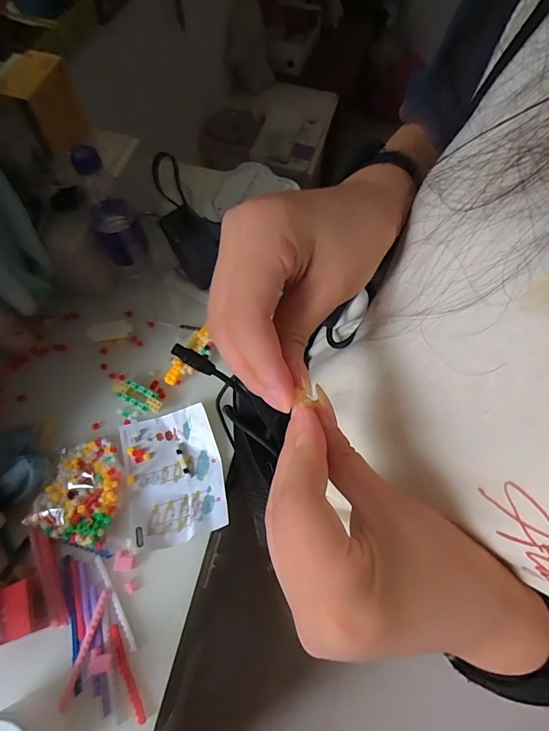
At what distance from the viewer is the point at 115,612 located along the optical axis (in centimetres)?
43.7

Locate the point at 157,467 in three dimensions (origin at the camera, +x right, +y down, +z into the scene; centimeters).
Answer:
(-15.5, 13.5, 51.4)

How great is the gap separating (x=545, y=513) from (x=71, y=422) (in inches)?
21.57

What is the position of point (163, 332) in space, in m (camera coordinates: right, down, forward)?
(-0.171, -0.051, 0.598)

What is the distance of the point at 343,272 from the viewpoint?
7.23 inches

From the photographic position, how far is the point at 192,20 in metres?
1.022

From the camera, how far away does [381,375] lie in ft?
0.752

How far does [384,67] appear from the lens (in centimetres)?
195.4

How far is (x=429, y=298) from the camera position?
191mm

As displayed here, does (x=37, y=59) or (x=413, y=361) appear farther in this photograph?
(x=37, y=59)

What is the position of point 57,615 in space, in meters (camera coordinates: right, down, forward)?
(-0.240, 0.277, 0.429)

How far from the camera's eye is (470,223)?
168mm

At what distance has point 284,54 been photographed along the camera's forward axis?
4.622ft

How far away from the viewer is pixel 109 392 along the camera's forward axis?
0.557 meters

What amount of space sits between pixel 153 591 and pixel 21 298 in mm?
400

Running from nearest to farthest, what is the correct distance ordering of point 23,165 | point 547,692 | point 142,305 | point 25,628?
point 547,692, point 25,628, point 23,165, point 142,305

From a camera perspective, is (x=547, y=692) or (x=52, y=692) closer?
(x=547, y=692)

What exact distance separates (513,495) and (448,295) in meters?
0.088

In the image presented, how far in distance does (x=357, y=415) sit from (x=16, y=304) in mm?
464

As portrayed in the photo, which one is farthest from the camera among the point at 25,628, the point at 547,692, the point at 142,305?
the point at 142,305

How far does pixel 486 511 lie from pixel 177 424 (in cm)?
43.3

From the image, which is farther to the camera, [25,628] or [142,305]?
[142,305]

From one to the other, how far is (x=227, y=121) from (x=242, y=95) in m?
0.205
